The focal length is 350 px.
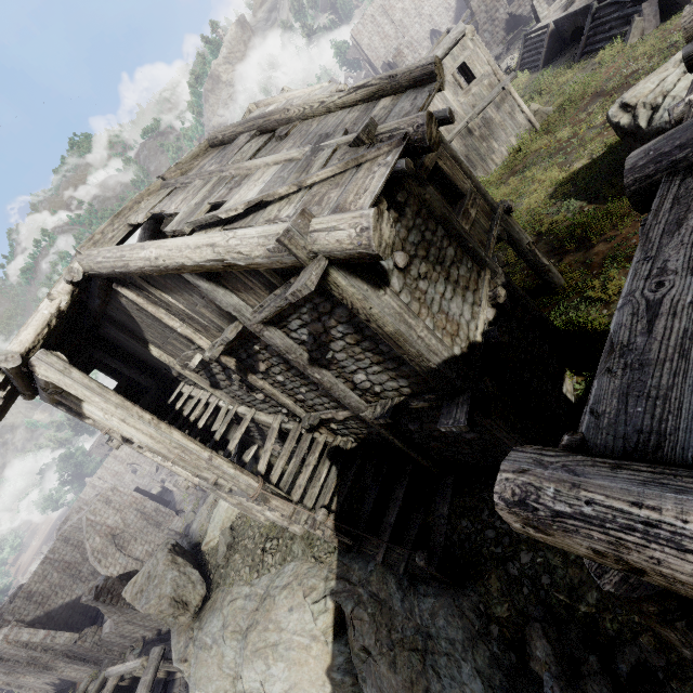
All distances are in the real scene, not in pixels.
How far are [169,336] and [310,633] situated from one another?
8564mm

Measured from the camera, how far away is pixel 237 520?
1460cm

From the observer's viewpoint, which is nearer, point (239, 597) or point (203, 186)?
point (203, 186)

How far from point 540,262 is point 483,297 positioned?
3.71 m

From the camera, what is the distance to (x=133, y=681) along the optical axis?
18.3 meters

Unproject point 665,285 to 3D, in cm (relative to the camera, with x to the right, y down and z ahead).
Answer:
(158, -30, 172)

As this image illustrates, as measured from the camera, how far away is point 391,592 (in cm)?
764

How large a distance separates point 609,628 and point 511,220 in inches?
301

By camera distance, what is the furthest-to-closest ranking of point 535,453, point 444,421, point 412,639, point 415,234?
point 412,639 > point 415,234 > point 444,421 > point 535,453

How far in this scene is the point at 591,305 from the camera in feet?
26.9

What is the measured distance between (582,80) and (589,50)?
2653mm

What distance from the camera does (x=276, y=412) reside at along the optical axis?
9867mm

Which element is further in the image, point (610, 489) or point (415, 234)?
point (415, 234)

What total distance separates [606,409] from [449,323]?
3954mm

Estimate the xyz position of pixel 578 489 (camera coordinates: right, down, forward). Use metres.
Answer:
(0.89, 0.55, 1.33)

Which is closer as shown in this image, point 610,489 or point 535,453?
point 610,489

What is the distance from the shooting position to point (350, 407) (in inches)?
280

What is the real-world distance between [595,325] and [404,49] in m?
50.5

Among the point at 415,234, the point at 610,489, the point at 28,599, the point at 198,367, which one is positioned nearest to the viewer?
the point at 610,489

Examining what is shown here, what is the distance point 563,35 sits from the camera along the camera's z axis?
2017 cm

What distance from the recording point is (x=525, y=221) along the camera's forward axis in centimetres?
1205

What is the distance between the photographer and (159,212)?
739cm

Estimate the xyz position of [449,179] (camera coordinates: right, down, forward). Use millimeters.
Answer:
(2104, -3404, 7051)
